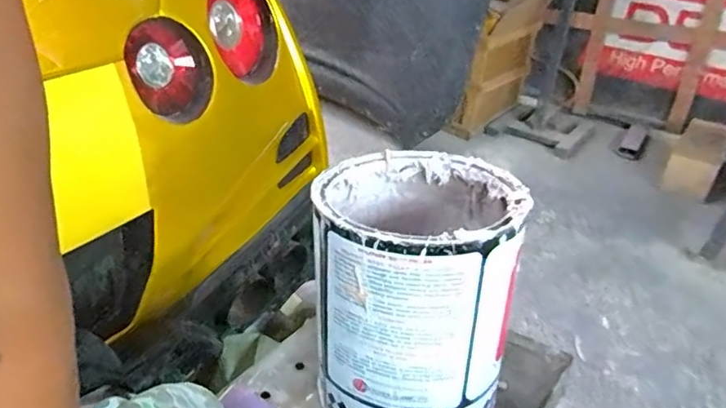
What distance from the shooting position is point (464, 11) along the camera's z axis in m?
2.434

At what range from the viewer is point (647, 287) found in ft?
5.950

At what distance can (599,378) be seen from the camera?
149.7cm

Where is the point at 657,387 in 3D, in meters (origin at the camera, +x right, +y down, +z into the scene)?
(0.771, 0.483, 1.501)

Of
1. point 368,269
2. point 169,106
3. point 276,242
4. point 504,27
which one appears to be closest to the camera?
point 368,269

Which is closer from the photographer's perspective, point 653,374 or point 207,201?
point 207,201

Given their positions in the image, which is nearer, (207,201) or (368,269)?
(368,269)

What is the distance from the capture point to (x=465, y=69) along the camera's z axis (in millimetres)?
2457

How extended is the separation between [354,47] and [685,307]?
1691 millimetres

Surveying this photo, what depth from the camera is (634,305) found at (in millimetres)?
1764

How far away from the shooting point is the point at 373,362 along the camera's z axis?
42.6 centimetres

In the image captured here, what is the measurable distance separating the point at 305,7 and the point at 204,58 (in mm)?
1875

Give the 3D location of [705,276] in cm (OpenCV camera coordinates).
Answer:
(116.0, 24.9, 198.0)

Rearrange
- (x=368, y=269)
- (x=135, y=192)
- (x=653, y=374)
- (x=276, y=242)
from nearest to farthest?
(x=368, y=269) < (x=135, y=192) < (x=276, y=242) < (x=653, y=374)

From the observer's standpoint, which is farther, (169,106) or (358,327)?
(169,106)

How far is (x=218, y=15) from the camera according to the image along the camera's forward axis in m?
1.121

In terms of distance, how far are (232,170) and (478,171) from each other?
2.500 feet

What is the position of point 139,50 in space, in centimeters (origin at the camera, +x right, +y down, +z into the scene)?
(-38.5, -26.4, 94.9)

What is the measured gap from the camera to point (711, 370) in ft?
5.302

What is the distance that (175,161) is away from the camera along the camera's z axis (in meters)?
1.066

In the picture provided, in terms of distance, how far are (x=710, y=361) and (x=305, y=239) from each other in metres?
1.226

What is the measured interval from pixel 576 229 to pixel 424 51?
3.301ft

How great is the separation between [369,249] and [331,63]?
2.391 meters
